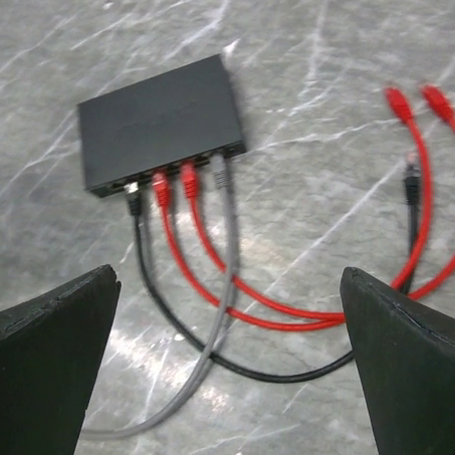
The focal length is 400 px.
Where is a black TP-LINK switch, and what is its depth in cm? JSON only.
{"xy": [170, 119], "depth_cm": 37.8}
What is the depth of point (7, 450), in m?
0.083
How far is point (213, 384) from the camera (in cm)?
32.8
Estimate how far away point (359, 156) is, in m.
0.353
